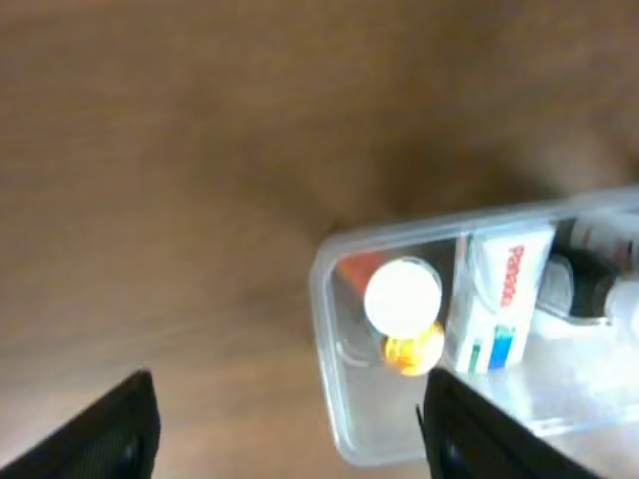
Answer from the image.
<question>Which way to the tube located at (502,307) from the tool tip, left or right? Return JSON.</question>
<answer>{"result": "right"}</answer>
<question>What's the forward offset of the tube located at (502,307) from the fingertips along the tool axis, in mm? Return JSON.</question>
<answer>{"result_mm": 168}</answer>
